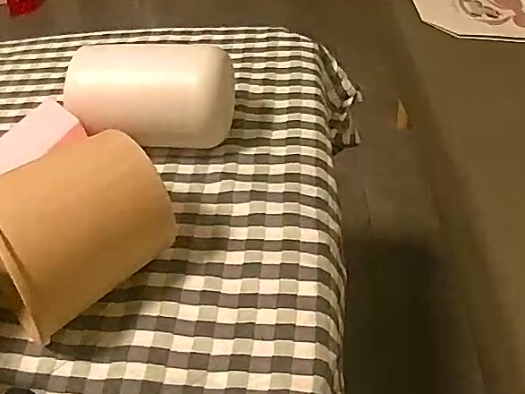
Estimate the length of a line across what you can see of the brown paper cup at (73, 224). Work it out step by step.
Real size ≈ 7.2 cm
Endpoints: (38, 159), (110, 290)
Size in the image = sqrt((110 - 38)^2 + (290 - 159)^2) = 149 px
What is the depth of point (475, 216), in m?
0.627
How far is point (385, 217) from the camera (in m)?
1.051
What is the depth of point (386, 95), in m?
1.317
